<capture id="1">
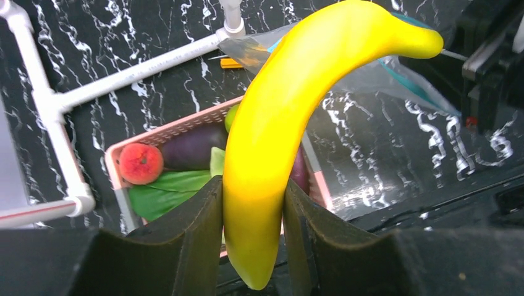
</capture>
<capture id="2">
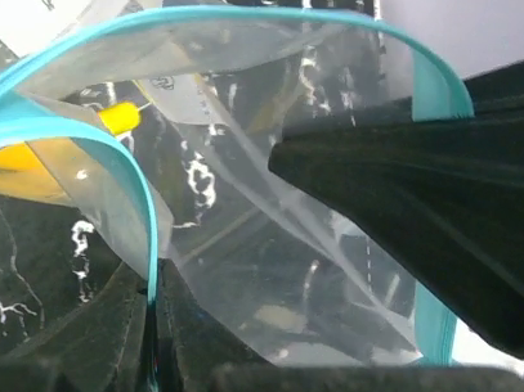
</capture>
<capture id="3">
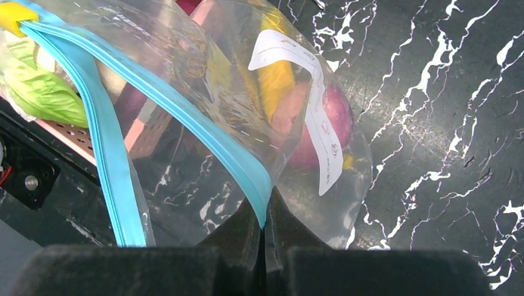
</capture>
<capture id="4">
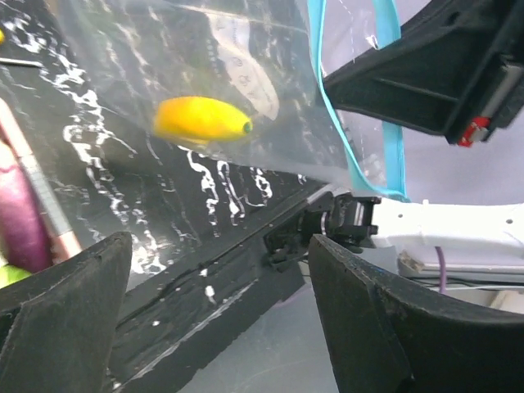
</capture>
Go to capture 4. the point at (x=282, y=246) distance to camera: 604 millimeters
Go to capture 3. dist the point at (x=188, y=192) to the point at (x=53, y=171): 191 millimeters
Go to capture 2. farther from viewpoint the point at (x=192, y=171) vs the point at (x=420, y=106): the point at (x=192, y=171)
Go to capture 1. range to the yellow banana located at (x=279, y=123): 108 millimeters
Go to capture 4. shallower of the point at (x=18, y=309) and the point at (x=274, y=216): the point at (x=18, y=309)
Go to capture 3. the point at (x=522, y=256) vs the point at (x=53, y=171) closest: the point at (x=522, y=256)
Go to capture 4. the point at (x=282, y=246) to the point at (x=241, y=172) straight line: 143 millimeters
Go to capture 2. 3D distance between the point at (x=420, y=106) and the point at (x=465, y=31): 531 millimeters
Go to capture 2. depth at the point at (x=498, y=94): 122 millimeters
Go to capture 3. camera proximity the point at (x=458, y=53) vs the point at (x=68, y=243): the point at (x=458, y=53)
